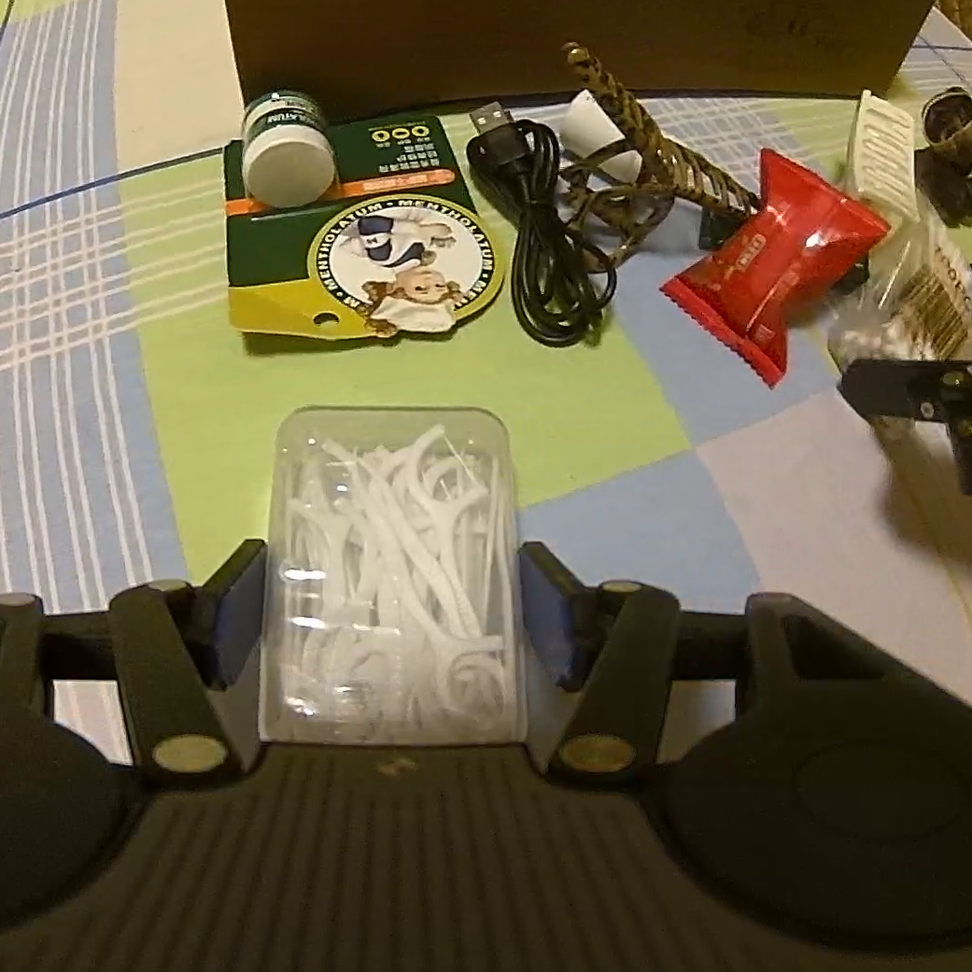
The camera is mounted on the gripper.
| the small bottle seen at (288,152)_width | 1.2 inches |
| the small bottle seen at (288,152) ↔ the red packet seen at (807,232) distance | 6.8 inches |
